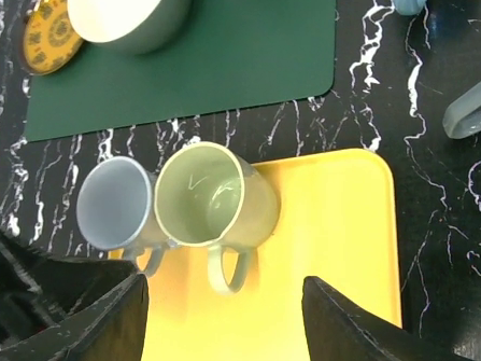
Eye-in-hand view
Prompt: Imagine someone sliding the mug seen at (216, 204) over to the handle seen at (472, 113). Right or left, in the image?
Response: right

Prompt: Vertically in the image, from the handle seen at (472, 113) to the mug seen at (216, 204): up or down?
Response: down

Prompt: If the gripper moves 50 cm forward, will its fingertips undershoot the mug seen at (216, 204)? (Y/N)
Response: N

